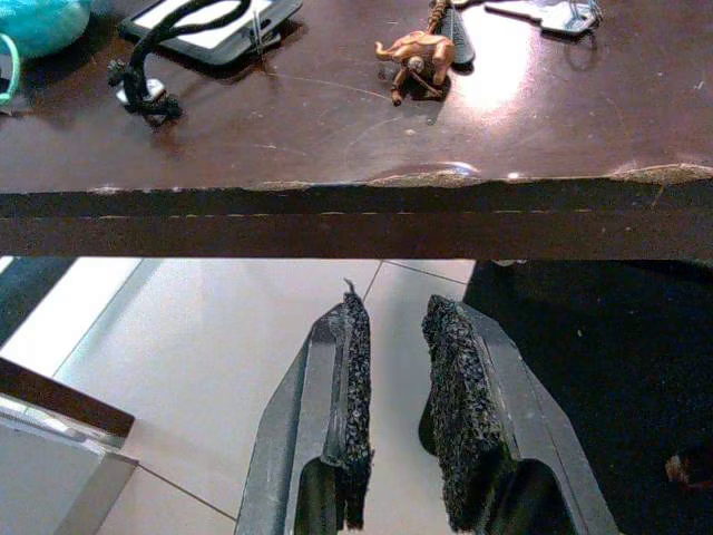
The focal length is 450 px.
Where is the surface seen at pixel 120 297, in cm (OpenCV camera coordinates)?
(-58.6, 9.0, 110.6)

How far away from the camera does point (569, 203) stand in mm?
162

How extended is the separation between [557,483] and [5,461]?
0.793 meters

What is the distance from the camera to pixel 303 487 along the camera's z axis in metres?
0.064

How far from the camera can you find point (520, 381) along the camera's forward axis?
0.077 metres

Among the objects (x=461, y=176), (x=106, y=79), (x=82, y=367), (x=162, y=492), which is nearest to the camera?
(x=461, y=176)

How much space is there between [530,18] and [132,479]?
96.0cm

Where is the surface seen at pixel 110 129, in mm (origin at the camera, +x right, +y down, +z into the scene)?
(-119, -64, 216)

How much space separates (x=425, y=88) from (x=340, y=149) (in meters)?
0.047

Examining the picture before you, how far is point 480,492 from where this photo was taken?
7.2cm

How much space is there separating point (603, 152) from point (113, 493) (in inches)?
37.53

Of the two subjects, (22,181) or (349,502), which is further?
(22,181)

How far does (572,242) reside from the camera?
177 millimetres

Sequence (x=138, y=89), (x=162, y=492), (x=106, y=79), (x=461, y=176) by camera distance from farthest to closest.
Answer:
(x=162, y=492), (x=106, y=79), (x=138, y=89), (x=461, y=176)

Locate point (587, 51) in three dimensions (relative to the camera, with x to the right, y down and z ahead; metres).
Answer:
(0.098, -0.088, 0.185)

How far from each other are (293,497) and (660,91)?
191 millimetres

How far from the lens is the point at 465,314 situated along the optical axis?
9.3 cm

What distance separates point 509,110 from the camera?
6.88 inches

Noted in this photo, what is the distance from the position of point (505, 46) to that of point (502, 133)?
0.175 feet

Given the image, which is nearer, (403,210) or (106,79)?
(403,210)

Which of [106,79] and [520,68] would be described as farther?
[106,79]

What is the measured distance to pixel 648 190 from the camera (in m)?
0.153

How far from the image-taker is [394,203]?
0.566ft
